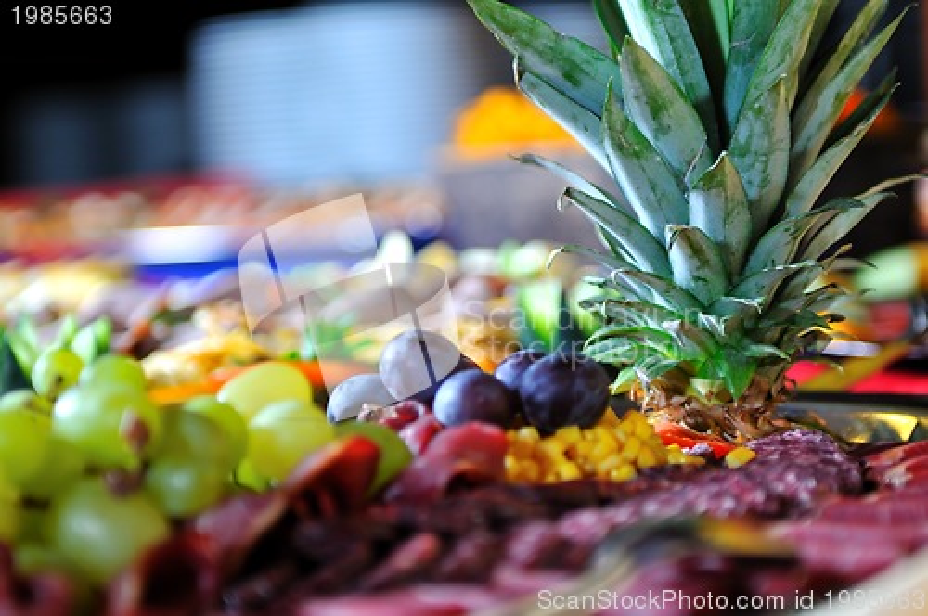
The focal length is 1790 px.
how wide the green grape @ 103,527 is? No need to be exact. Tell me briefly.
About 2 cm across.
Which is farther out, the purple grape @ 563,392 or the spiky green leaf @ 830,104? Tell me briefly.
Farther: the spiky green leaf
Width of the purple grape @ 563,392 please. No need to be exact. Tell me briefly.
It's about 2 cm across.
